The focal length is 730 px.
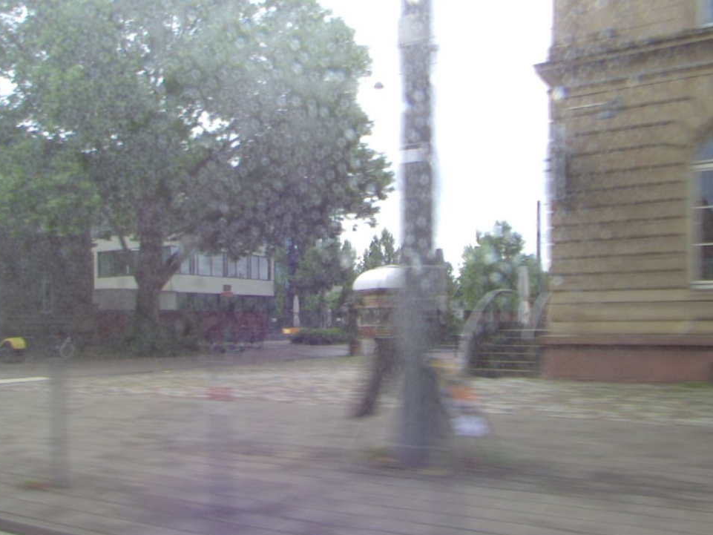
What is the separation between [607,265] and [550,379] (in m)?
2.29

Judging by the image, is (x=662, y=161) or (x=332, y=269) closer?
(x=662, y=161)

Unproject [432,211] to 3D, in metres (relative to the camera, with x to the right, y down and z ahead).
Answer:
(0.68, -0.49, 6.94)

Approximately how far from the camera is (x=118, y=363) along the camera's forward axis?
87.0 feet

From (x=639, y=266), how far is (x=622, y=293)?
54 cm

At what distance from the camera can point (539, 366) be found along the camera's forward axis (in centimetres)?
1504

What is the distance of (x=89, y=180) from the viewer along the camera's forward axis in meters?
25.0

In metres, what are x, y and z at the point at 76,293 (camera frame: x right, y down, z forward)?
(-14.83, 1.30, 37.23)

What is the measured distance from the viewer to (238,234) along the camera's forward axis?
4527cm

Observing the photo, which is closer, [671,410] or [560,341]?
[671,410]

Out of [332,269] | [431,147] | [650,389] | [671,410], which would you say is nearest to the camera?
[431,147]

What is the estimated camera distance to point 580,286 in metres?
14.2

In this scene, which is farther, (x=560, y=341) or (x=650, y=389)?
(x=560, y=341)

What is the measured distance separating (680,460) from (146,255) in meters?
29.4

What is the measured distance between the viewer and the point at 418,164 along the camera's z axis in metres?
6.95

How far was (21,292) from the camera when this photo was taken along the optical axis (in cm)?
3430

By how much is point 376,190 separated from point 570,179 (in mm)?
18792

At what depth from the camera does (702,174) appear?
13724 millimetres

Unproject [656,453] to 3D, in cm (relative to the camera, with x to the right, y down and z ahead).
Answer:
(301, 181, 755)

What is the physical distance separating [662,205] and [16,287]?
98.4ft

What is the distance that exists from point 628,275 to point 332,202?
66.0 ft

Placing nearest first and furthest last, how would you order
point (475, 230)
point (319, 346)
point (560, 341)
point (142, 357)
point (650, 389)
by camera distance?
point (650, 389), point (560, 341), point (142, 357), point (319, 346), point (475, 230)

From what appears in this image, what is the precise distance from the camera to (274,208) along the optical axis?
121ft
